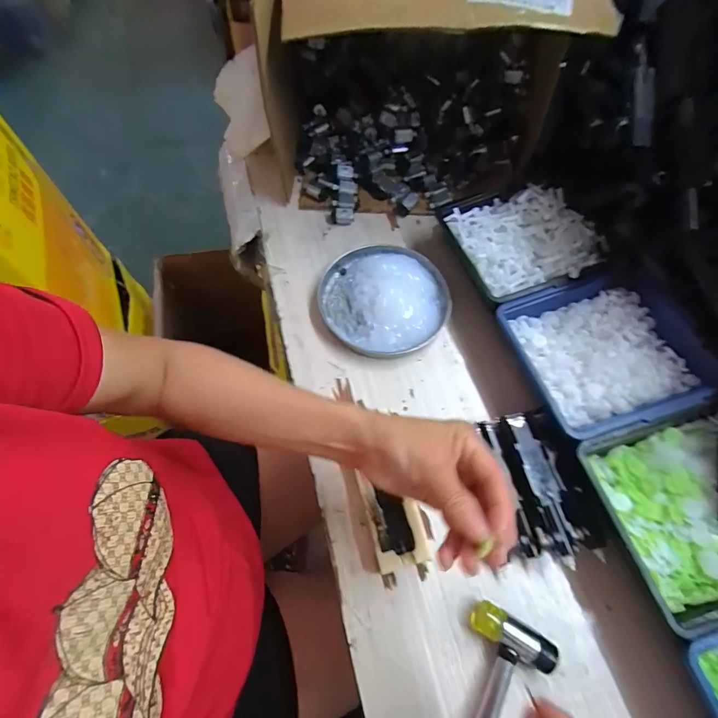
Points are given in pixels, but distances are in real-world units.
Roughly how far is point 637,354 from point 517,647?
28.1 cm

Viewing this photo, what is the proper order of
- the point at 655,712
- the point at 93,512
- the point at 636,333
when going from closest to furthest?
the point at 93,512, the point at 655,712, the point at 636,333

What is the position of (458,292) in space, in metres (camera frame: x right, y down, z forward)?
(0.128, -0.086, 0.499)

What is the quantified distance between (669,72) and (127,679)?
23.47 inches

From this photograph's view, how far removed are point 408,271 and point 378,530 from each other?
27.5cm

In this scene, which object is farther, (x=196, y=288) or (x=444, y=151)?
(x=196, y=288)

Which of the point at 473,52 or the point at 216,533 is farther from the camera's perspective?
the point at 473,52

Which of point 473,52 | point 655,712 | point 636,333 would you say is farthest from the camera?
point 473,52

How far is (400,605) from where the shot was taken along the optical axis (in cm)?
33.2

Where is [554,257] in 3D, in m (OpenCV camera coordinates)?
(0.206, -0.107, 0.408)

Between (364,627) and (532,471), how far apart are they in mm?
192

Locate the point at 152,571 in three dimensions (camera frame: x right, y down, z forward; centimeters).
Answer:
(-12.8, 13.2, 24.0)

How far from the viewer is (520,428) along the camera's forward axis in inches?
13.90

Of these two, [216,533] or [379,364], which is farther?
[379,364]

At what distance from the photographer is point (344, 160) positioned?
1.655ft

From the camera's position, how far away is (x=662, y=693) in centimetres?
30.0

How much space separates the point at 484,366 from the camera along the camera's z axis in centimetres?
53.5

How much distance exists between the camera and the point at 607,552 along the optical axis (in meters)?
0.33

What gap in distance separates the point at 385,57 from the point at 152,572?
0.58m

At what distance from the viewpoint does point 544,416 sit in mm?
358

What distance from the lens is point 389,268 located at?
433mm

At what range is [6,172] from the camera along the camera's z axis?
48.9cm

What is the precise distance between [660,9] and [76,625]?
2.067ft
